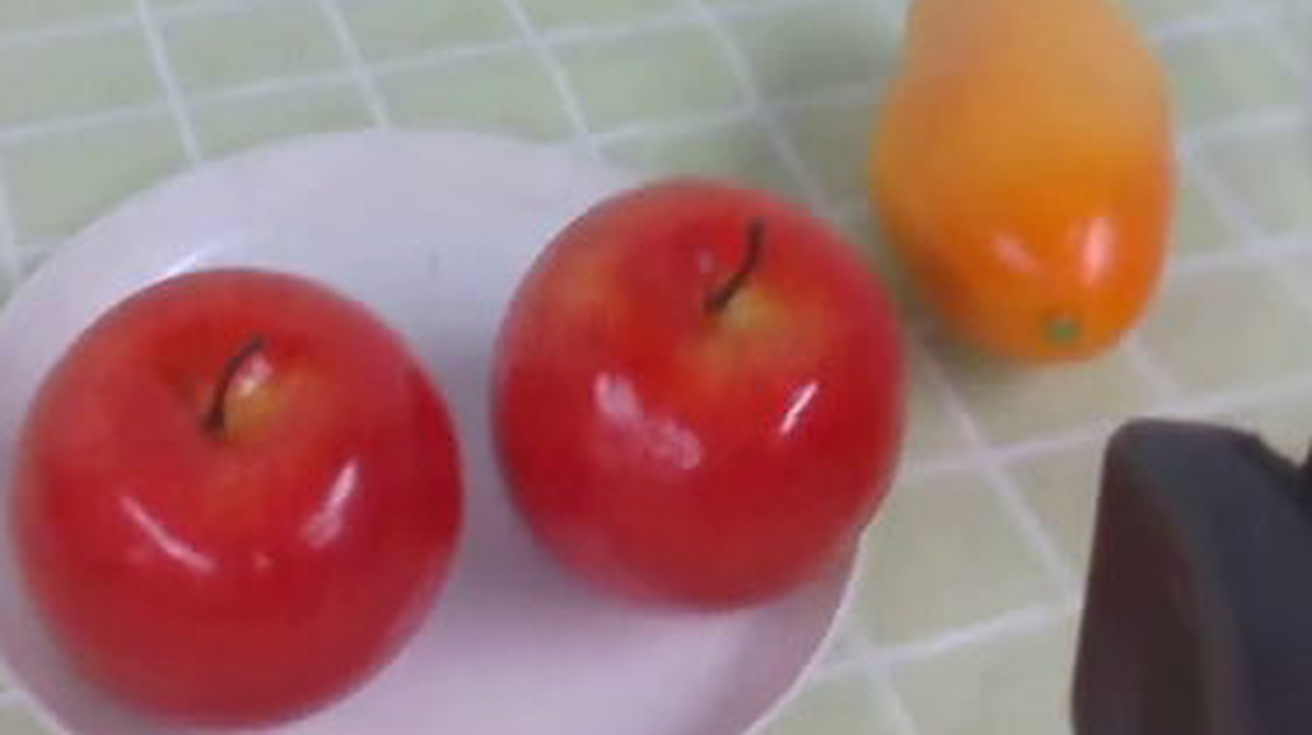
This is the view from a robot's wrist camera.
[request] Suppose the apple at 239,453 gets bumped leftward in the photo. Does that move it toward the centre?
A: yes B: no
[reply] B
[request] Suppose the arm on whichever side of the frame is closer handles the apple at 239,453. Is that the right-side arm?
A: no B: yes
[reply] A
